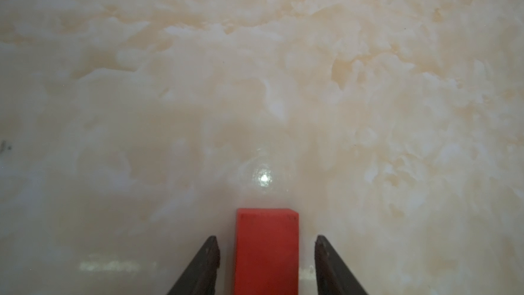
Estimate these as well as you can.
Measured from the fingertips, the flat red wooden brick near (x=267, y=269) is 1.5 centimeters away.
